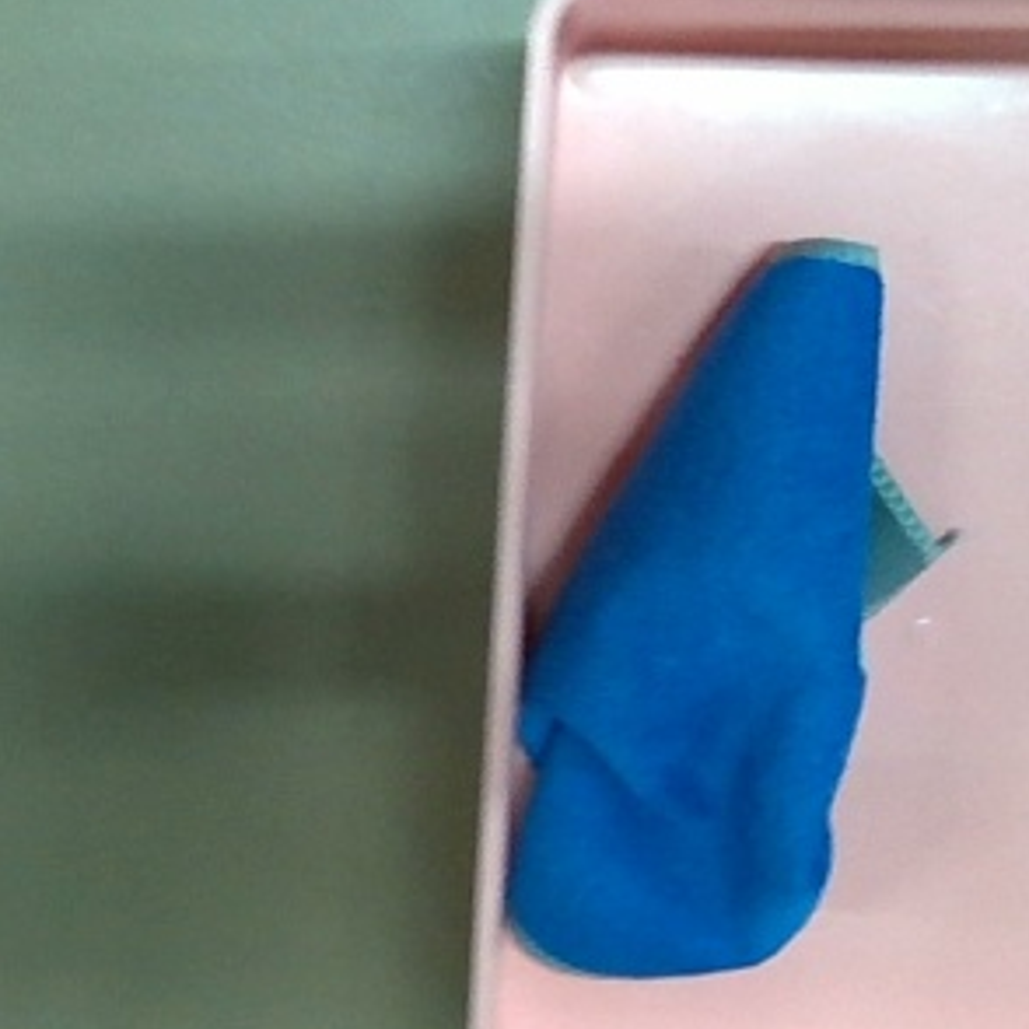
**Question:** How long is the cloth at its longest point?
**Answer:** 0.202 metres.

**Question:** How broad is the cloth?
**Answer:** 0.075 metres.

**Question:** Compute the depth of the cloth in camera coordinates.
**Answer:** 0.349 metres.

